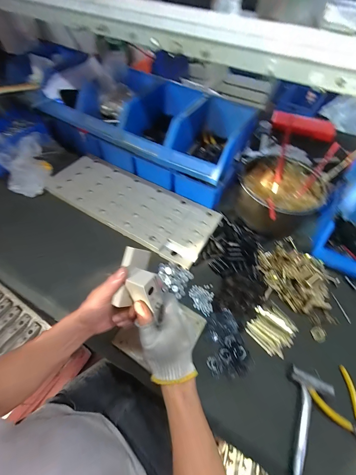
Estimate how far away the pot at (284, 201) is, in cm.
66.0
